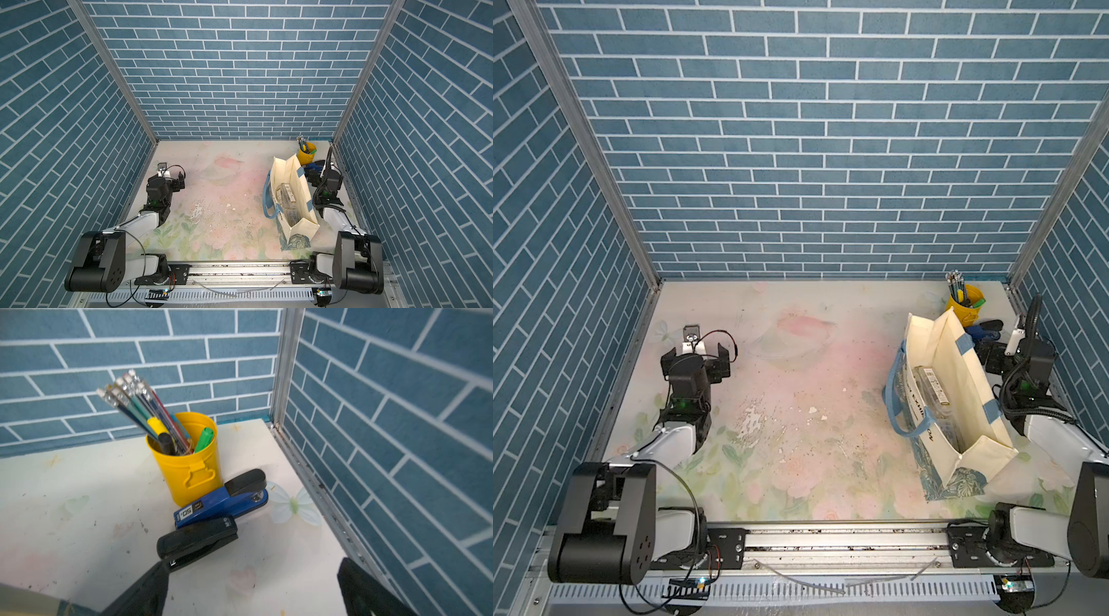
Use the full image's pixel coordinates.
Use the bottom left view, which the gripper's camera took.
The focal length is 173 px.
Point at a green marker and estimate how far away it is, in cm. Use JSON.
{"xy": [203, 438], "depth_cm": 21.6}
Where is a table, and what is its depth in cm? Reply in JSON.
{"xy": [66, 495], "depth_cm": 30.3}
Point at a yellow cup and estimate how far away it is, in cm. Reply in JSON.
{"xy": [191, 471], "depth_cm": 21.8}
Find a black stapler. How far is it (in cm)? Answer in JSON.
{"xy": [197, 538], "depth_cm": 21.6}
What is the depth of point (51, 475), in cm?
32.8
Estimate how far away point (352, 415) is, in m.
0.278
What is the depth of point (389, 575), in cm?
26.5
